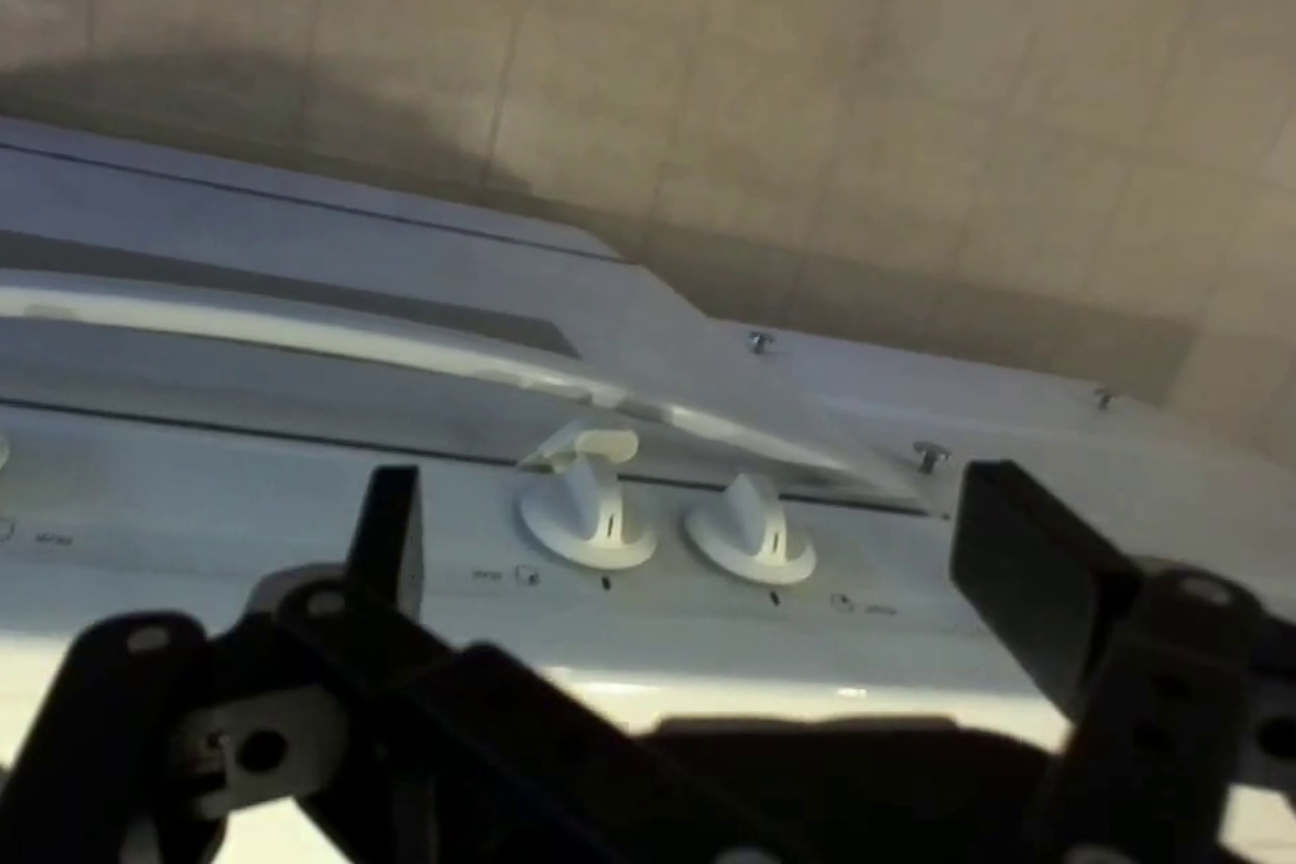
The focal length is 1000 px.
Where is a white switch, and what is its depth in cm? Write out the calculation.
Position in the image: (737, 527)
Edge pixels: (721, 497), (782, 584)
Apparent span = √((782 - 721)² + (584 - 497)²) = 106 px
Real span ≈ 4.6 cm
Distance from the camera = focal length × real span / apparent span = 1000 × 4.6 / 106 = 43.4 cm
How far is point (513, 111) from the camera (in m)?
1.243
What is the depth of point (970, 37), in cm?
131.3
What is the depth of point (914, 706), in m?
0.381
